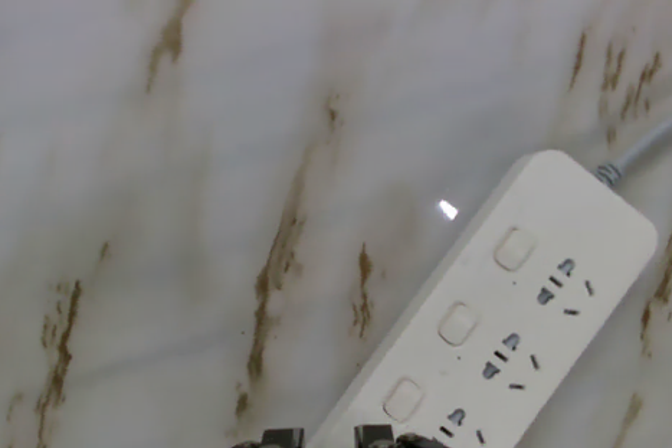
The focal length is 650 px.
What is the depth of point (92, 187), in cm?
30.1
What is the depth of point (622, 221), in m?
0.298
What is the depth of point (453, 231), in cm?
31.9
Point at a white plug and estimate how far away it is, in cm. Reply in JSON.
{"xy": [505, 316], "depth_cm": 29.4}
